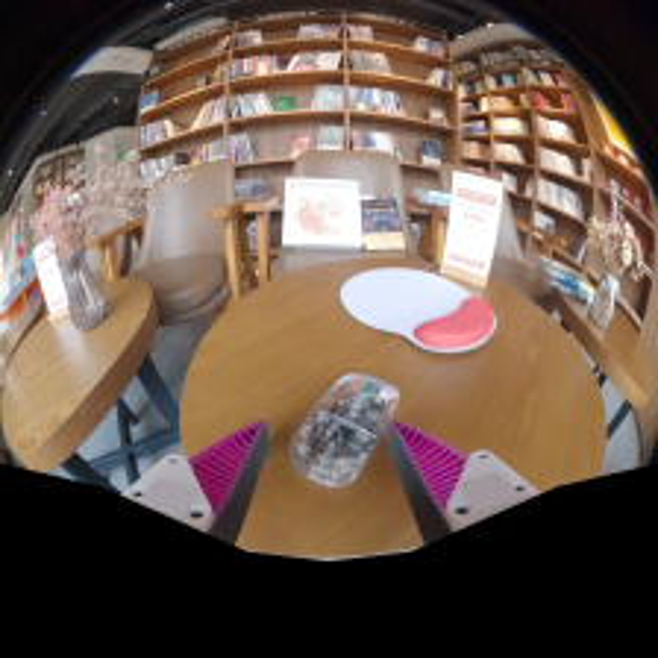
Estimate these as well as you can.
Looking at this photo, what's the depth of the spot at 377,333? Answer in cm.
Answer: Estimated at 32.6 cm.
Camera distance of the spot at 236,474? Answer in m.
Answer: It's 0.094 m away.
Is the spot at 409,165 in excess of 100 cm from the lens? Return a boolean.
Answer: true
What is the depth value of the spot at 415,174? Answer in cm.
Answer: Close to 186.7 cm.
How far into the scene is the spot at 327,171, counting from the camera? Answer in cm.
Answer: The camera is 93.1 cm from the spot at 327,171.
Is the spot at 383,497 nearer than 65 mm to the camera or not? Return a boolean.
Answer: false
